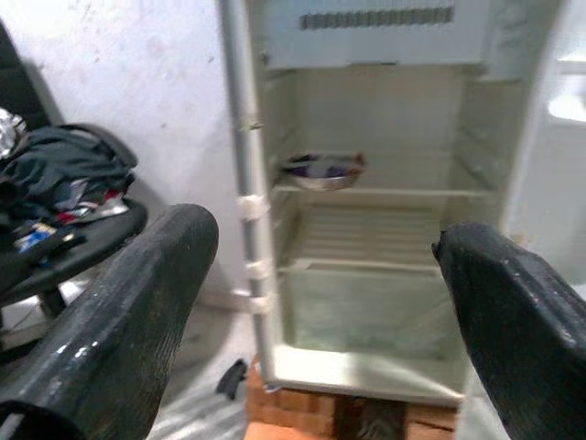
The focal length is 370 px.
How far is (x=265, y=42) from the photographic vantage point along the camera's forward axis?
1.750 ft

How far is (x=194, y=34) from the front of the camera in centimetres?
91.2

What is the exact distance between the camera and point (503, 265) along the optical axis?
0.073 metres

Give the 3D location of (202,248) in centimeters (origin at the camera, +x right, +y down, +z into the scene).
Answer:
(-2.3, 0.8, 9.4)

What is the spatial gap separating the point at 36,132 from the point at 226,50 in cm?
74.5

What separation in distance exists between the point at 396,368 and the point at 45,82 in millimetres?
1250

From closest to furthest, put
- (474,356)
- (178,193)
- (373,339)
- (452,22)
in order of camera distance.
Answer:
(474,356), (452,22), (373,339), (178,193)

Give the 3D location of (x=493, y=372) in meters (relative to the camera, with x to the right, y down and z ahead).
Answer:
(0.041, 0.032, 0.075)

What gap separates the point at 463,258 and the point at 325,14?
52.4cm

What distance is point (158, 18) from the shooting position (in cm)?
92.1

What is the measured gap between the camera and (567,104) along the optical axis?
1.129 ft

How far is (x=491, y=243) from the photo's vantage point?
81 millimetres

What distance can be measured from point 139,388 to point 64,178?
995 mm

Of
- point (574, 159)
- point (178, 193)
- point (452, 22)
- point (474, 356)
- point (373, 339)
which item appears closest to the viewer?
point (474, 356)

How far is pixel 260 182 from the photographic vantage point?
57.2cm

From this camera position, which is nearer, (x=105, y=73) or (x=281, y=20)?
(x=281, y=20)

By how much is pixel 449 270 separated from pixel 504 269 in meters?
0.023

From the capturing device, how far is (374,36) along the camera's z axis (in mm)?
522

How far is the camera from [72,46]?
102.1 centimetres

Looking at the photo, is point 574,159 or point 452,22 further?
point 452,22

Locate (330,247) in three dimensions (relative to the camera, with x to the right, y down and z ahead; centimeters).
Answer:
(7.7, 6.1, 75.3)

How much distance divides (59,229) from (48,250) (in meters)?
0.063

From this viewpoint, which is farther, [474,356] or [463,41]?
[463,41]
